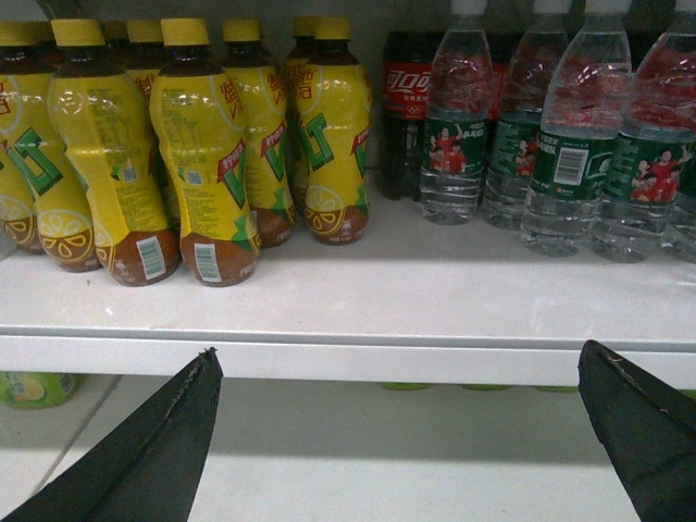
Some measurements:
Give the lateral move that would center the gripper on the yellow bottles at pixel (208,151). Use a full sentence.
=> Measured sideways from the fingers, the position of the yellow bottles at pixel (208,151) is 116 mm left.
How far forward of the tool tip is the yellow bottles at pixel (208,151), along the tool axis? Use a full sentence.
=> In the pointing direction, the distance still to close between the jaws and the yellow bottles at pixel (208,151) is 248 mm.
